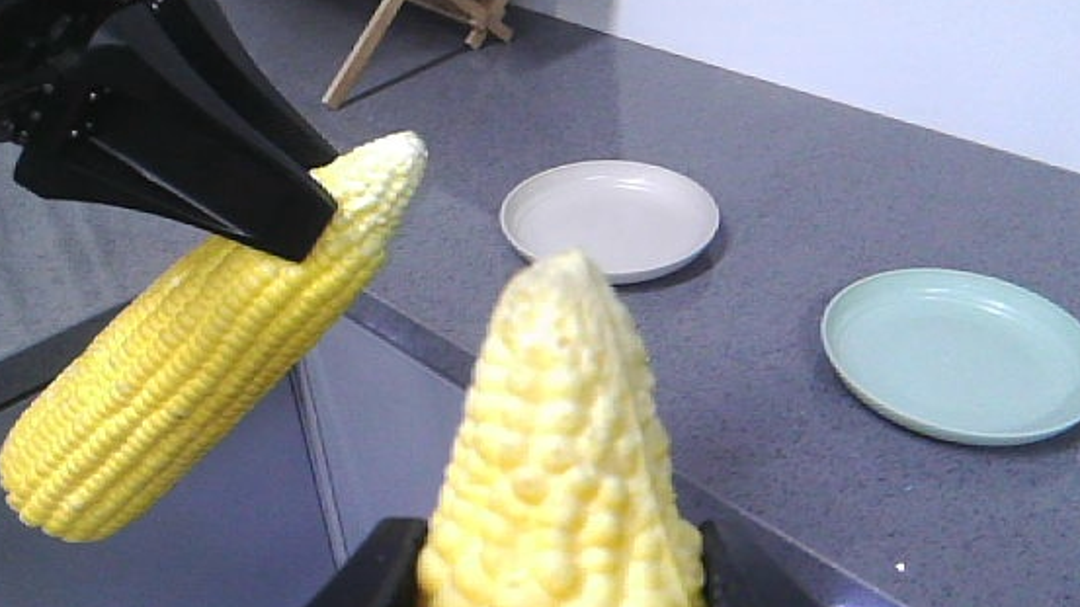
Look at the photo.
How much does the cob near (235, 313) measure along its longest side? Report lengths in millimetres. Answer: It comes to about 175 mm.
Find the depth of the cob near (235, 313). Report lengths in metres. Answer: 0.302 m or so.
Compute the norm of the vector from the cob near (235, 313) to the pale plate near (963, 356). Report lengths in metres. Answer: approx 0.621 m
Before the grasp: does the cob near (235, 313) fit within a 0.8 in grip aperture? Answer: No
